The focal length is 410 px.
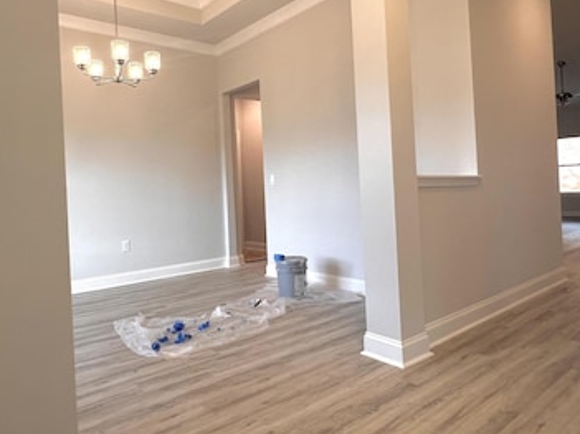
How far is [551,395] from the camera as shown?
2061 mm

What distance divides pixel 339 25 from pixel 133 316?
10.7 ft

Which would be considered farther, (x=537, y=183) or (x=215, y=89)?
(x=215, y=89)

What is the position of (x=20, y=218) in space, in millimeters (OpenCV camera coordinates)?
(-772, 2, 1111)

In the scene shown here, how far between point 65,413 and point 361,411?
1.23 m

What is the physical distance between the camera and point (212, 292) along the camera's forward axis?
13.0 ft

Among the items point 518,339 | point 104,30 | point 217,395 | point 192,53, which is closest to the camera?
point 217,395

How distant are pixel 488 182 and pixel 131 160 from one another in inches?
140

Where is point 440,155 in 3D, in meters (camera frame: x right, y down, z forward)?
(1.14, -0.49, 3.30)

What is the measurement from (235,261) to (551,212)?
344cm

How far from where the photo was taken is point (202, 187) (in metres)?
5.17

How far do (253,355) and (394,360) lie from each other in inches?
31.6

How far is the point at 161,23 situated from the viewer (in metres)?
4.30

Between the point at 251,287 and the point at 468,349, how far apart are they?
2119 millimetres

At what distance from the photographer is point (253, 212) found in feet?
21.5

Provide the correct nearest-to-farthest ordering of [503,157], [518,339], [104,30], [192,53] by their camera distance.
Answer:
[518,339] < [503,157] < [104,30] < [192,53]

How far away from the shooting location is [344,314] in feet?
10.9

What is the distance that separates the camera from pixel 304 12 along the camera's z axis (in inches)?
166

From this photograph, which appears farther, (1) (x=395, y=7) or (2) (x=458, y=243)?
(2) (x=458, y=243)

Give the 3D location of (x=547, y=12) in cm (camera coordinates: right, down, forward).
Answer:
(224, -182, 375)

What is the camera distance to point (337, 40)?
398 centimetres

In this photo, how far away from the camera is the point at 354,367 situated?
7.79 feet
